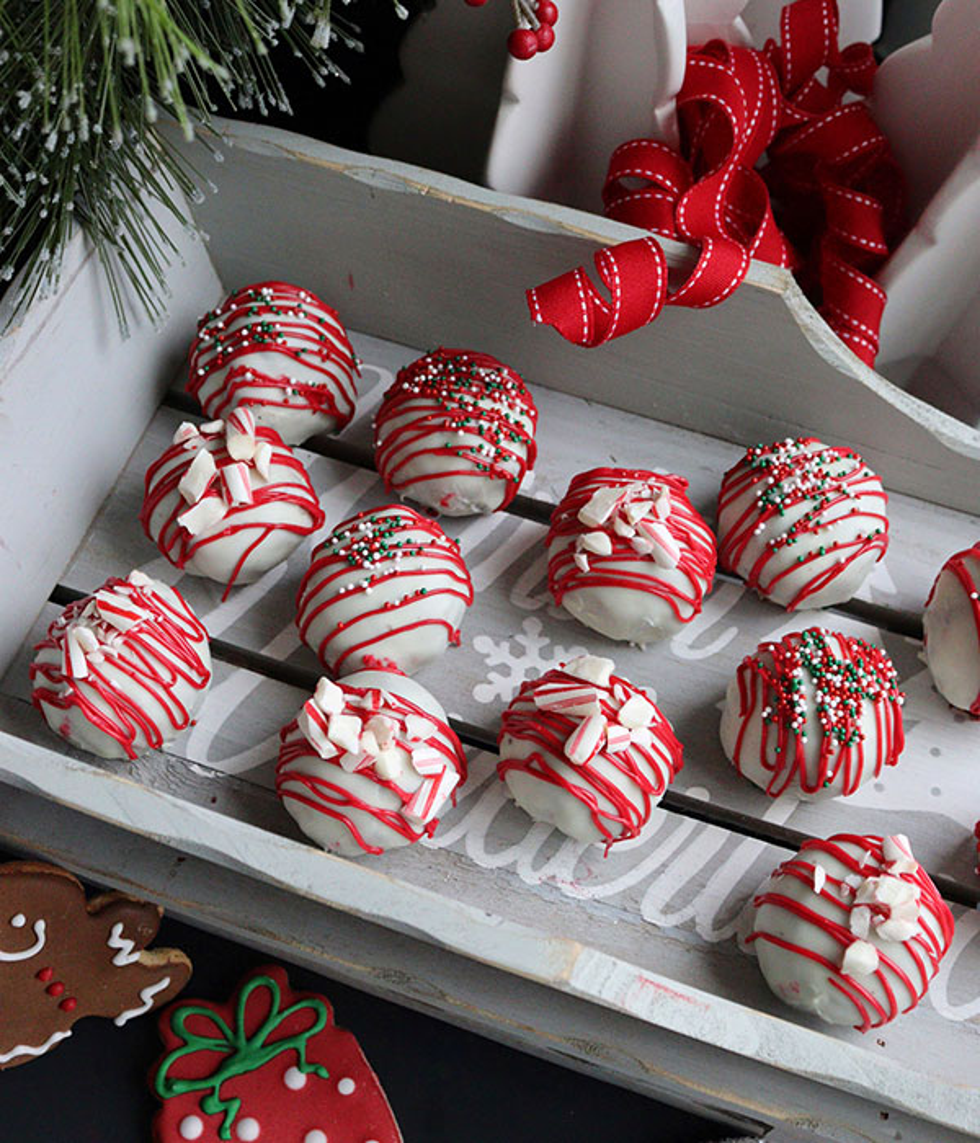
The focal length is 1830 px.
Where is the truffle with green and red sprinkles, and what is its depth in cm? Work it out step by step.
Location: (814, 714)
Opposite edges: (722, 738), (900, 693)
Apparent size = √((900 − 722)² + (738 − 693)²) = 184 px
Actual size ≈ 3.9 cm
Distance from the camera = focal length × actual size ÷ apparent size = 1830 × 3.9 ÷ 184 = 38.8 cm
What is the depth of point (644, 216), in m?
0.417
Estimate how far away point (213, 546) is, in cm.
40.8
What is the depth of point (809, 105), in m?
0.437
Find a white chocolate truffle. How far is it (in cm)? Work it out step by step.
Location: (851, 929)
Opposite edges: (747, 941), (951, 920)
Apparent size = √((951 − 747)² + (941 − 920)²) = 205 px
Actual size ≈ 4.2 cm
Distance from the camera = focal length × actual size ÷ apparent size = 1830 × 4.2 ÷ 205 = 37.5 cm
